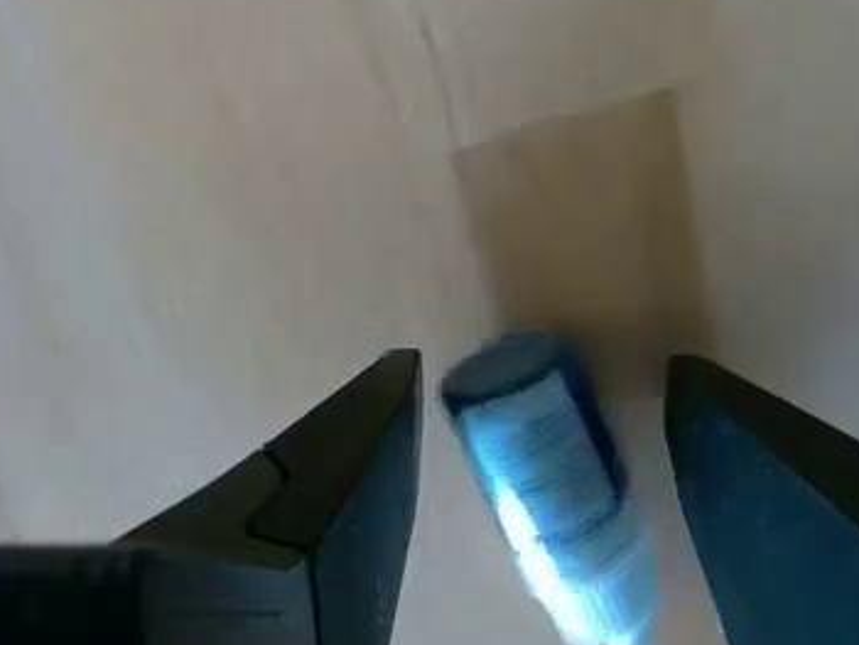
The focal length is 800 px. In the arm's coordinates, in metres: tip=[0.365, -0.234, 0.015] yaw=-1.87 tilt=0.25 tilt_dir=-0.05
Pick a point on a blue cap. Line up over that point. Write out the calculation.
Blue cap: at (509, 371)
Going straight down, the gripper lands at: (559, 395)
Gap right in the image ≈ -0.007 m
Gap up in the image ≈ 0.005 m
Image right, in the arm's axes = (cos(yaw), sin(yaw)) = (cos(-1.87), sin(-1.87)) = (-0.295, -0.956)
Image up, in the arm's axes = (-sin(yaw), cos(yaw)) = (0.956, -0.295)
Move = gap right * image right + gap up * image up = -0.007 * (-0.295, -0.956) + 0.005 * (0.956, -0.295) = (0.007, 0.005) m
Target = tip + move = (0.365, -0.234) + (0.007, 0.005) = (0.372, -0.229) m
Length of the move = sqrt(0.007^2 + 0.005^2) = 0.009 m
Already lined up (within 0.02 m)? 0.009 < 0.02, so yes
